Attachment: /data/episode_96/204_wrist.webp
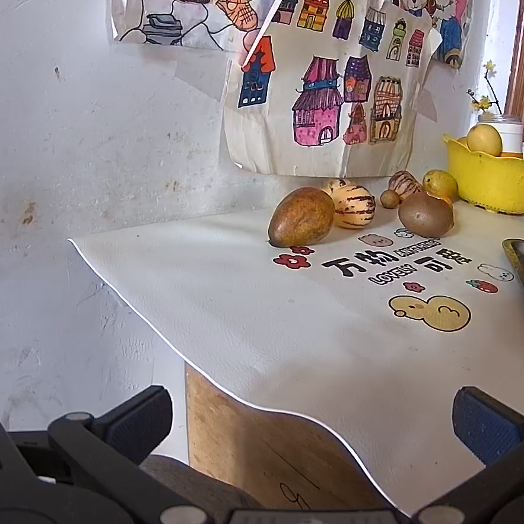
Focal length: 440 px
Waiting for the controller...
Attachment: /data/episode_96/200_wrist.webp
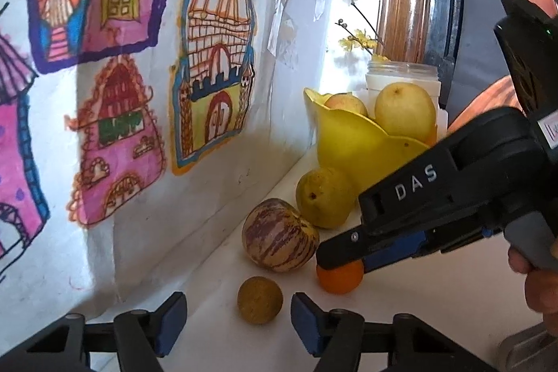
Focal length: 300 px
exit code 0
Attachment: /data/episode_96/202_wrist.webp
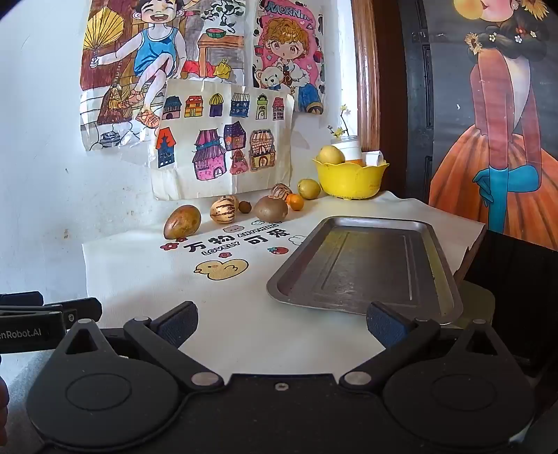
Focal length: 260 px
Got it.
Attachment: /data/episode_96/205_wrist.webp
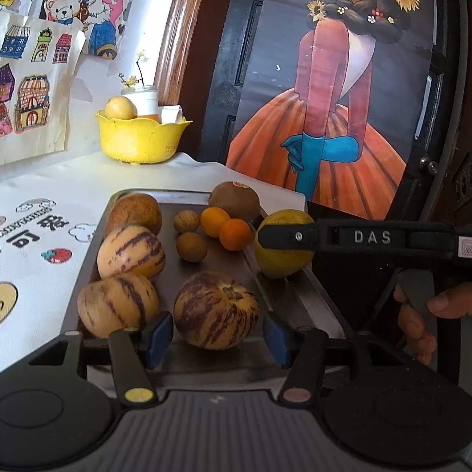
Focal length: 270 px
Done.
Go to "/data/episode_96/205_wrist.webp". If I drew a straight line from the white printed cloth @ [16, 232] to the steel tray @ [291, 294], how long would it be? I get 29.3 cm.
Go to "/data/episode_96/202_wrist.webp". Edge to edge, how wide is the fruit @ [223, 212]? Close to 4.9 cm.
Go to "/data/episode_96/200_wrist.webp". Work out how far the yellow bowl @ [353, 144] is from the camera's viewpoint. The yellow bowl @ [353, 144] sits about 25.1 cm away.
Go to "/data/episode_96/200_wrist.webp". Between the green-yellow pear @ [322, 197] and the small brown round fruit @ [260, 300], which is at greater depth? The green-yellow pear is further.
